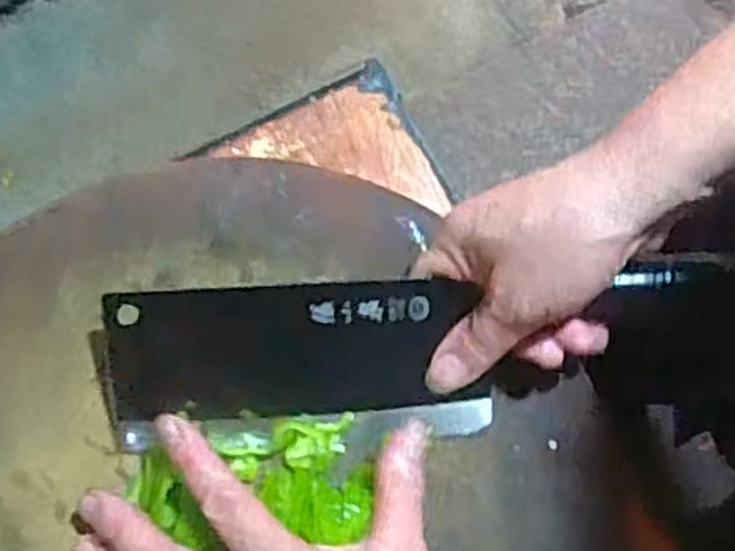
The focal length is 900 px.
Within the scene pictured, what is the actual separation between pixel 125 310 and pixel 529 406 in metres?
0.197

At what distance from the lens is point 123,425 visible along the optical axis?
1.382 feet

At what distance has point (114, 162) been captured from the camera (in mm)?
1339

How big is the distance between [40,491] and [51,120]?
3.446 feet

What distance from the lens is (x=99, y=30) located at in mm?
1375

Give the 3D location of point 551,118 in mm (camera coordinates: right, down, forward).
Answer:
(283, -240, 1377)

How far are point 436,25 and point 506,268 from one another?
1.132 meters

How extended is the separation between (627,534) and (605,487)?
25 mm

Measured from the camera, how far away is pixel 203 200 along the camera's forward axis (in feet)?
1.483

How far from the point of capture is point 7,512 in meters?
0.417

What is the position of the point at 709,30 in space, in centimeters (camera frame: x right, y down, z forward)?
(54.3, -38.9, 142.4)

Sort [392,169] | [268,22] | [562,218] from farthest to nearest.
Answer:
[268,22]
[392,169]
[562,218]

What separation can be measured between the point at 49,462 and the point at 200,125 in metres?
0.992

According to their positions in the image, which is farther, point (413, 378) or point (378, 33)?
point (378, 33)

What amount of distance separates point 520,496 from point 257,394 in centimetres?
13.5

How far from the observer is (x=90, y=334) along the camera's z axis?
43.8cm

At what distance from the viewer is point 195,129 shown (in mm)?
1359

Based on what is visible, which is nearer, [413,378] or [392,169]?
[413,378]

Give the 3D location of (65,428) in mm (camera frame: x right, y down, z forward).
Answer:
(-143, 73, 429)

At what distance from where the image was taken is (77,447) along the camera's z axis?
426 mm

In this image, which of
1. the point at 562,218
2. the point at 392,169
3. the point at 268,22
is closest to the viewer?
the point at 562,218

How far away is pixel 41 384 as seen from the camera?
0.434 meters

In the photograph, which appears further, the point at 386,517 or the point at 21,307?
the point at 21,307
